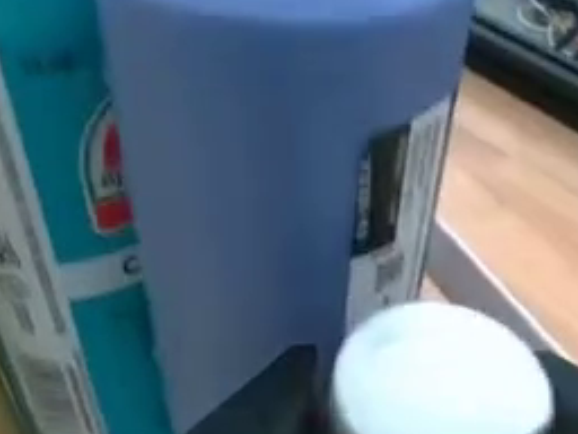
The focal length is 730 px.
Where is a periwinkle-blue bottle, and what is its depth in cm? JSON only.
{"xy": [290, 120], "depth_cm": 8.4}
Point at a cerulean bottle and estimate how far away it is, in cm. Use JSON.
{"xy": [16, 211], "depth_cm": 11.8}
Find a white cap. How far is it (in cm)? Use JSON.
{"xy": [434, 412], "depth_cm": 8.8}
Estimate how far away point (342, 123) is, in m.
0.086
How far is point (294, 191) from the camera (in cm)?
9.1
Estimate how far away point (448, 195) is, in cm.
28.6
